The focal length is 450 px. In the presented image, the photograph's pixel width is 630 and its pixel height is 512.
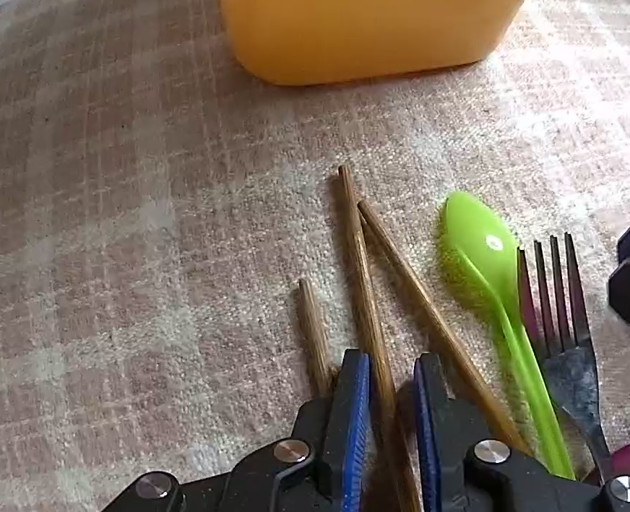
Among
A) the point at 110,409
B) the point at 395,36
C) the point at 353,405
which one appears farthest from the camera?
the point at 395,36

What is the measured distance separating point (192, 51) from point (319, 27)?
66 mm

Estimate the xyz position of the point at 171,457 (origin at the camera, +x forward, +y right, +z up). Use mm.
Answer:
(115, -43, -57)

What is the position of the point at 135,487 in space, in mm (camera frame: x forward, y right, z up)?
(68, -34, -41)

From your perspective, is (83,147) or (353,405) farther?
(83,147)

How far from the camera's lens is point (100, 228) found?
5.52 inches

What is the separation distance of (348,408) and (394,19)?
0.121m

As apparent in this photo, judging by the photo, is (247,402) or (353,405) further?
(247,402)

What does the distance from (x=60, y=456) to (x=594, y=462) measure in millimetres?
170

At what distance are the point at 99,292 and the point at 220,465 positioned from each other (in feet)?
0.215

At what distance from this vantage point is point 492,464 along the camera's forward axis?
6.8 cm

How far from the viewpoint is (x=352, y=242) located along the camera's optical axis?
0.456 ft

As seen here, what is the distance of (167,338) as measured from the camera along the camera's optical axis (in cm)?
12.8

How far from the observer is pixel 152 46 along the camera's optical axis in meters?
0.171

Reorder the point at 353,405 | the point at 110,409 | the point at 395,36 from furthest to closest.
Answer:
the point at 395,36 > the point at 110,409 > the point at 353,405

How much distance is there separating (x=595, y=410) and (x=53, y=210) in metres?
0.197

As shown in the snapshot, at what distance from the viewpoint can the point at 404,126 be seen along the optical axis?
0.156 m

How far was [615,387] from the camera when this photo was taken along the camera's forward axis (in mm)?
121

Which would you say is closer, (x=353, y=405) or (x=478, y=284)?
(x=353, y=405)

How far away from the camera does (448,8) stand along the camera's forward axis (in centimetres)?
13.1

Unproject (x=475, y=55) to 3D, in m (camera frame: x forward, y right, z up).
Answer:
(0.164, 0.064, 0.084)

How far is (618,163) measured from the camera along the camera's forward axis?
0.507 ft

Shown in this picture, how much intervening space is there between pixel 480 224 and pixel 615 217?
0.065m
